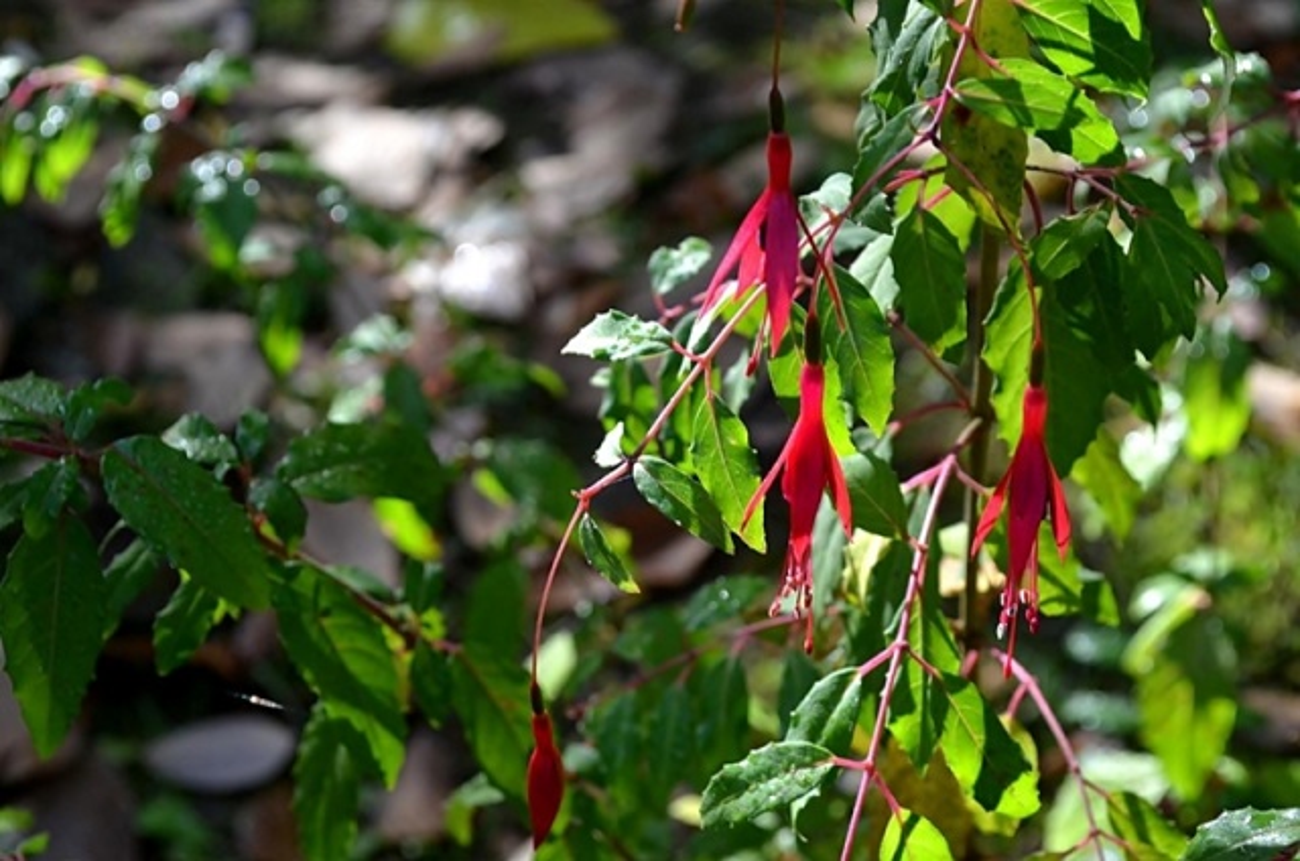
> Find the true width of the small leaf at <185, 518>. Use mm. Roughly is fine.
15 millimeters
> If I'm looking through this camera, how far away is the green leaf at <344, 663> (mm)? Roughly is fine.
468 millimeters
> the green leaf at <344, 663> how wide
Use mm. Roughly is fine.
17 millimeters
> wondering how long the green leaf at <344, 663> is
Use mm. Roughly is fine.
42 millimeters
